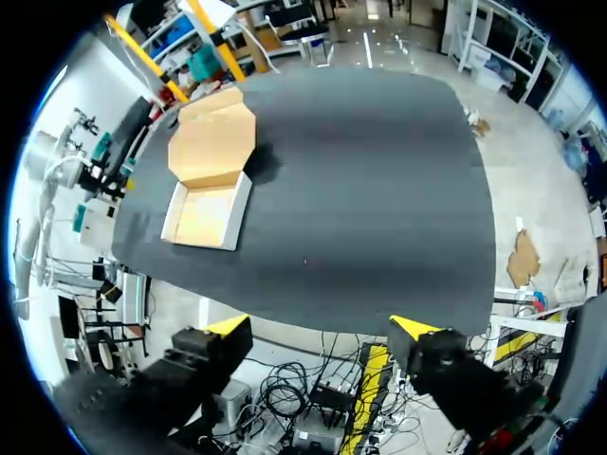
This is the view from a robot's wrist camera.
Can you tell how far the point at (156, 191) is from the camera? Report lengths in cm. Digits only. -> 45.3
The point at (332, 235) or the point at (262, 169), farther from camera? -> point at (262, 169)
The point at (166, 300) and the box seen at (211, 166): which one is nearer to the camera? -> box seen at (211, 166)
